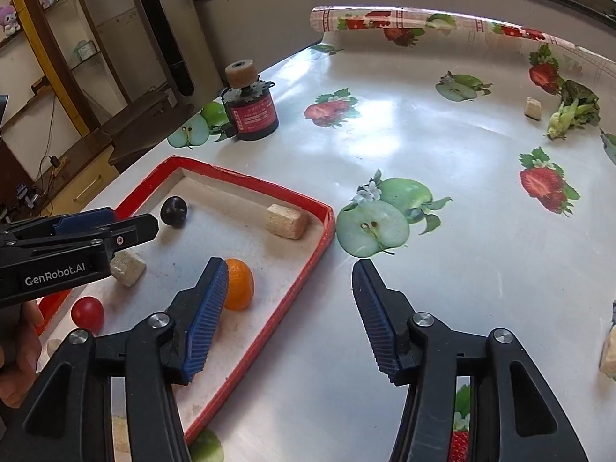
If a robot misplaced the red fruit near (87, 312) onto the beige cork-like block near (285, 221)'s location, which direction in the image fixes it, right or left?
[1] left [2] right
1
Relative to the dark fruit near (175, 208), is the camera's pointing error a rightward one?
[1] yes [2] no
1
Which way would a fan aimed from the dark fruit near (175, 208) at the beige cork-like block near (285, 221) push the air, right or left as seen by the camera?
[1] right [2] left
1
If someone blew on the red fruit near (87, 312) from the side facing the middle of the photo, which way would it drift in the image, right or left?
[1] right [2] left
2
